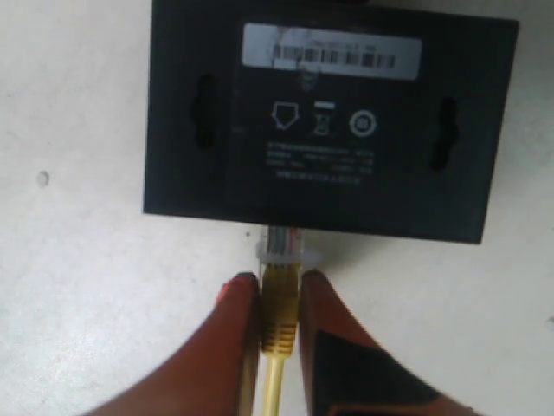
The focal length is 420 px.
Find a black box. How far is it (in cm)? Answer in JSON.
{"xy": [329, 113], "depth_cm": 9.7}
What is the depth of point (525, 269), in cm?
13.4
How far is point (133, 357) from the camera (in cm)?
14.4
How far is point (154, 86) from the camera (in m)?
0.10
